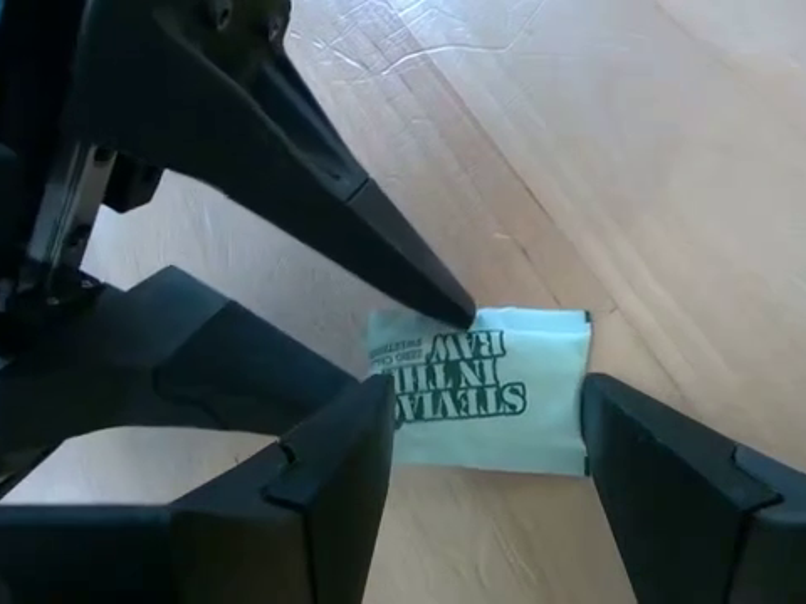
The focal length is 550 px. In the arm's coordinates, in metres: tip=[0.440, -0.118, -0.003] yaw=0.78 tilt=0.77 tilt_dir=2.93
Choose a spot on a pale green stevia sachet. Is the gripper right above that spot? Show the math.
Pale green stevia sachet: at (479, 390)
Where the gripper would land: (493, 401)
Offset right in the image: about -0.001 m
Offset up in the image: about 0.002 m
Image right, in the arm's axes = (cos(yaw), sin(yaw)) = (cos(0.78), sin(0.78)) = (0.711, 0.703)
Image up, in the arm's axes = (-sin(yaw), cos(yaw)) = (-0.703, 0.711)
Move = offset right * image right + offset up * image up = -0.001 * (0.711, 0.703) + 0.002 * (-0.703, 0.711) = (-0.002, 0.001) m
New position = tip + move = (0.440, -0.118) + (-0.002, 0.001) = (0.438, -0.117) m
Length of the move = sqrt((-0.002)^2 + 0.001^2) = 0.002 m
Lined up (within 0.02 m)? 0.002 < 0.02, so yes
